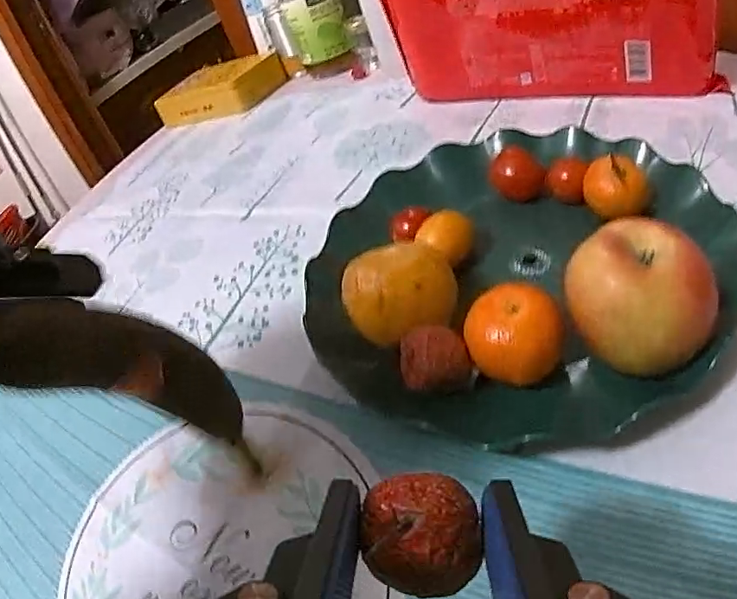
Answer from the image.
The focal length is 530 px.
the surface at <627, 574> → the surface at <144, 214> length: 0.536 m
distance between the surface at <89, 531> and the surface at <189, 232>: 0.278 m
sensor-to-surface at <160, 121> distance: 1.506 m
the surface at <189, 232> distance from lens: 0.458 m
